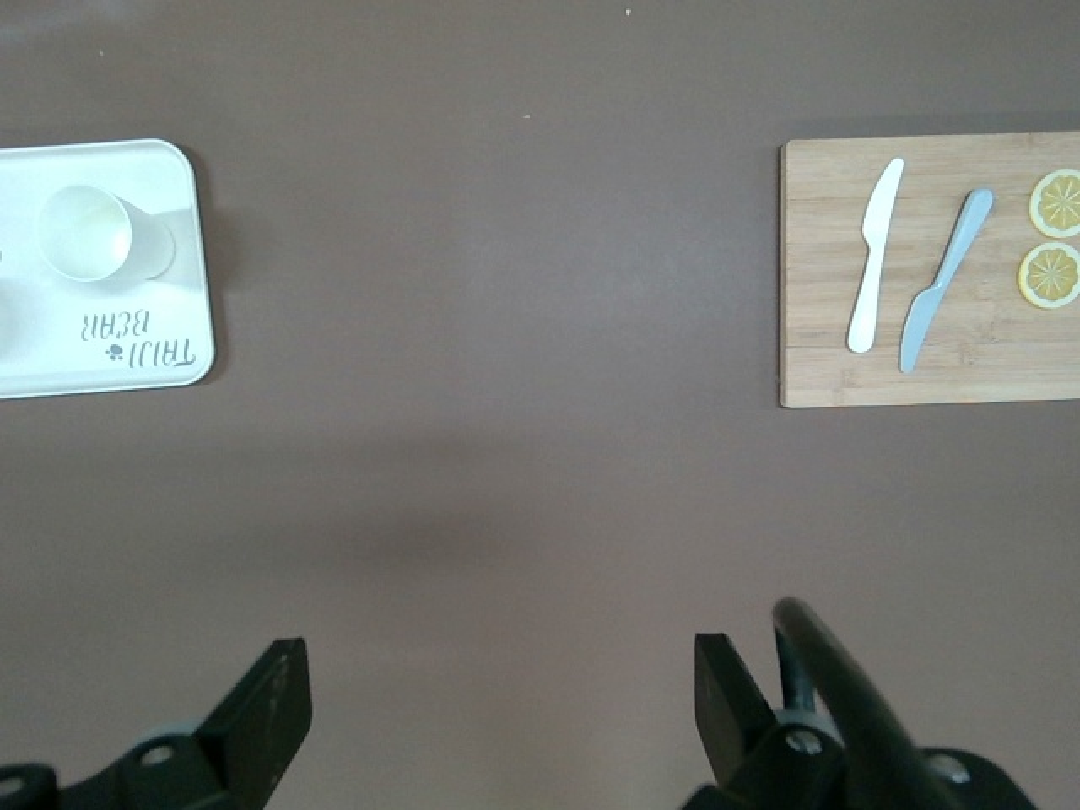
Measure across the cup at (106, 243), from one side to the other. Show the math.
Real size ≈ 7.7 cm
Opposite edges: (106, 191), (106, 279)
Size in pixels = 279 - 191 = 88 px
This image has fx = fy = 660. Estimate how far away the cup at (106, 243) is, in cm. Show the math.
Depth = focal length * real size / size in pixels = 660 * 7.7 / 88 = 57.8 cm
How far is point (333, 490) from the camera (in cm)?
62.0
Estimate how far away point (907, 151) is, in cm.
57.4
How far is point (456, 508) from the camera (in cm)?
62.2
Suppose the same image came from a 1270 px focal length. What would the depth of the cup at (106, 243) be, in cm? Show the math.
Depth = focal length * real size / size in pixels = 1270 * 7.7 / 88 = 111.1 cm
